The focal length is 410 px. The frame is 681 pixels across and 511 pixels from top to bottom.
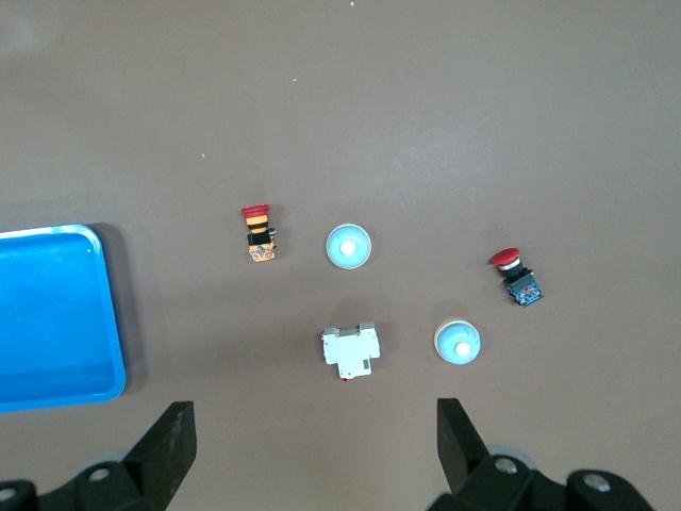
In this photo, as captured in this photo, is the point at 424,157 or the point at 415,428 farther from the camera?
the point at 415,428

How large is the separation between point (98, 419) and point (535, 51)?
83.6cm

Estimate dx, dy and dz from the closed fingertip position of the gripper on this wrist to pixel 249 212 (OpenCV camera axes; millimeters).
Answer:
(-117, -121, 399)

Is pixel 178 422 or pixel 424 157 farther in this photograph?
pixel 424 157

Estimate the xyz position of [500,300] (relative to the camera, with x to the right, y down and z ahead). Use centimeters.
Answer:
(22.7, 6.3, 59.3)

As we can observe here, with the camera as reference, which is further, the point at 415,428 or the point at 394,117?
the point at 415,428

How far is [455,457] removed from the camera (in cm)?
12.3

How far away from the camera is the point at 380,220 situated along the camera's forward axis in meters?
0.586

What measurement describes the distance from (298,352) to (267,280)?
0.117 m

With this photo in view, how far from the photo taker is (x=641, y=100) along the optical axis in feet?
1.804

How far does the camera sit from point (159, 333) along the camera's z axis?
0.616 m

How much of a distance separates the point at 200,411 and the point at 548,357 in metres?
0.528

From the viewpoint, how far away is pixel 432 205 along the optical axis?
0.580m

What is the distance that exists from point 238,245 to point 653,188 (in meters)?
0.587

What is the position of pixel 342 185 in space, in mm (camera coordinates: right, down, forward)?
(-1, -101, 582)

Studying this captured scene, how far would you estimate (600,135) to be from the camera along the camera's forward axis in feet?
1.831

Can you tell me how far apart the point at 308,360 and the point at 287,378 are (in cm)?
4.2

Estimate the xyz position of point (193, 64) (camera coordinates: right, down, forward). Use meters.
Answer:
(-0.208, -0.268, 0.568)

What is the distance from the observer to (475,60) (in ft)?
1.815

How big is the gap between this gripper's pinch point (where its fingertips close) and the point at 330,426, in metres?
0.501

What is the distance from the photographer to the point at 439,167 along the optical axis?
0.573 m

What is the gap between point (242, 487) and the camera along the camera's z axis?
640 millimetres

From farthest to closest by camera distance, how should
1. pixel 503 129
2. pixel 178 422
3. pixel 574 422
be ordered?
1. pixel 574 422
2. pixel 503 129
3. pixel 178 422

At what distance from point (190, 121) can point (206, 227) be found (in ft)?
0.490

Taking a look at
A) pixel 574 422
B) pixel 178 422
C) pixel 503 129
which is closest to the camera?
pixel 178 422

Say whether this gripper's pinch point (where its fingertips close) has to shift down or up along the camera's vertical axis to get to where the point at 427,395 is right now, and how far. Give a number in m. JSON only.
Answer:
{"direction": "down", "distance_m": 0.147}

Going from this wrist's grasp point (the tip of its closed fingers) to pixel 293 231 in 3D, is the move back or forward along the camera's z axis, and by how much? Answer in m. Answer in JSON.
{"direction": "forward", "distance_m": 0.429}
